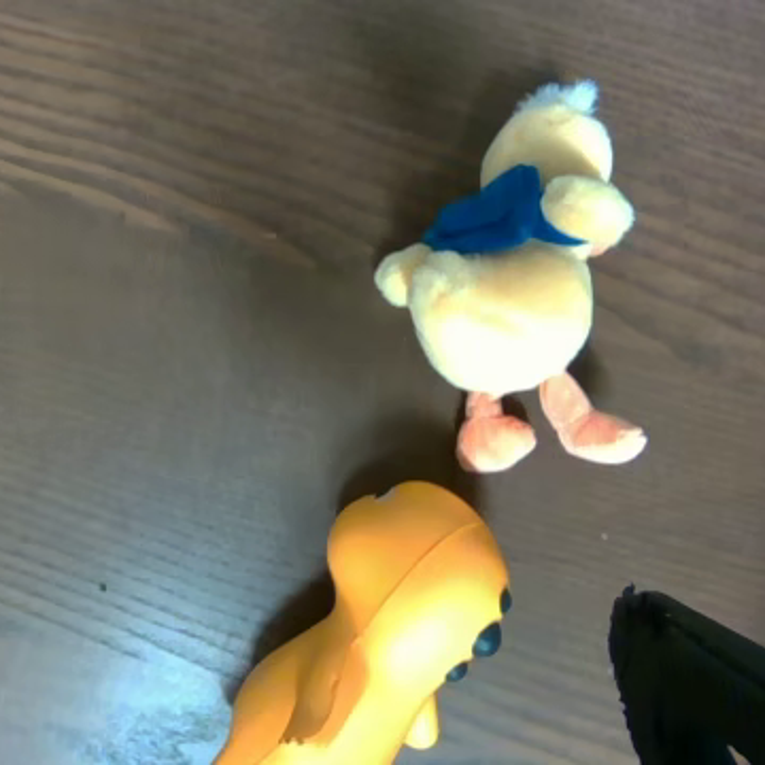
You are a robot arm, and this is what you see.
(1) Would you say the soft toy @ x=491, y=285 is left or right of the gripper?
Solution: right
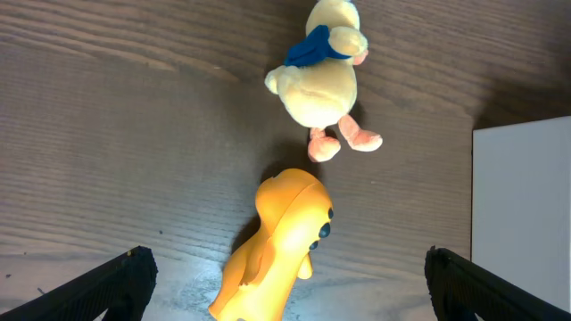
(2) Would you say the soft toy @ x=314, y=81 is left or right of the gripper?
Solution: right
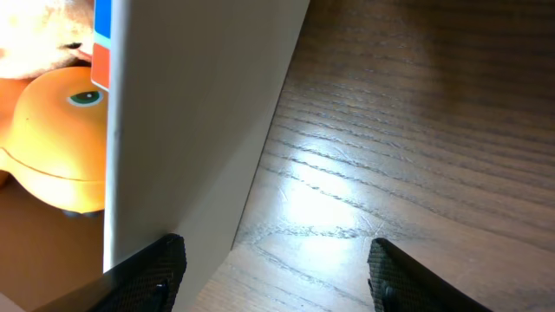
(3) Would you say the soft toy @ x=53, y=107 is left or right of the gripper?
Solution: left
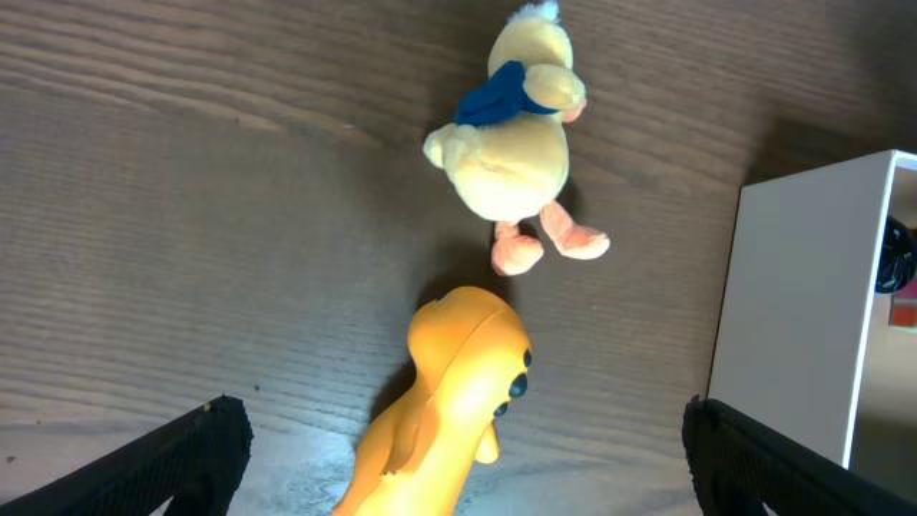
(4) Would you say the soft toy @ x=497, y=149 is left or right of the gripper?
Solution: right
